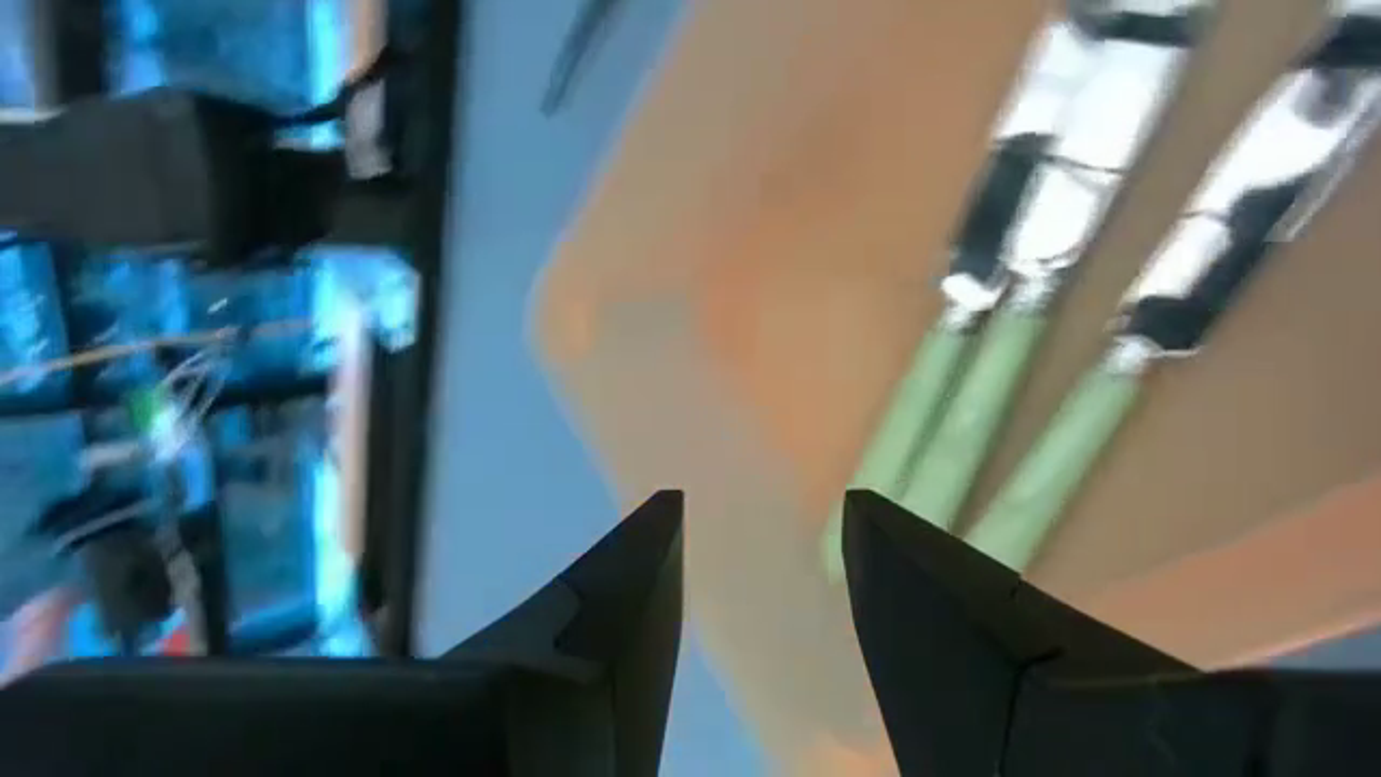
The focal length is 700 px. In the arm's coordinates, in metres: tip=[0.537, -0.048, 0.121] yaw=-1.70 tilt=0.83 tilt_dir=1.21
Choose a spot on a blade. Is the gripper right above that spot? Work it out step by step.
Blade: at (1274, 180)
Going straight down, the gripper lands at: (1057, 410)
Error right in the image ≈ 0.040 m
Error up in the image ≈ 0.057 m
Image right, in the arm's axes = (cos(yaw), sin(yaw)) = (cos(-1.70), sin(-1.70)) = (-0.129, -0.992)
Image up, in the arm's axes = (-sin(yaw), cos(yaw)) = (0.992, -0.129)
Move = error right × image right + error up × image up = 0.040 × (-0.129, -0.992) + 0.057 × (0.992, -0.129) = (0.051, -0.047) m
New position = tip + move = (0.537, -0.048) + (0.051, -0.047) = (0.588, -0.095) m
Distance to move = √(0.051² + (-0.047)²) = 0.069 m
Lined up (within 0.02 m)? 0.069 ≥ 0.02, so no
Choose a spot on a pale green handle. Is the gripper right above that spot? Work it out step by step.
Pale green handle: at (1008, 532)
Going straight down, the gripper lands at: (1057, 410)
Error right in the image ≈ -0.008 m
Error up in the image ≈ -0.035 m
Image right, in the arm's axes = (cos(yaw), sin(yaw)) = (cos(-1.70), sin(-1.70)) = (-0.129, -0.992)
Image up, in the arm's axes = (-sin(yaw), cos(yaw)) = (0.992, -0.129)
Move = error right × image right + error up × image up = -0.008 × (-0.129, -0.992) + (-0.035) × (0.992, -0.129) = (-0.034, 0.012) m
New position = tip + move = (0.537, -0.048) + (-0.034, 0.012) = (0.503, -0.036) m
Distance to move = √((-0.034)² + 0.012²) = 0.036 m
Lined up (within 0.02 m)? 0.036 ≥ 0.02, so no
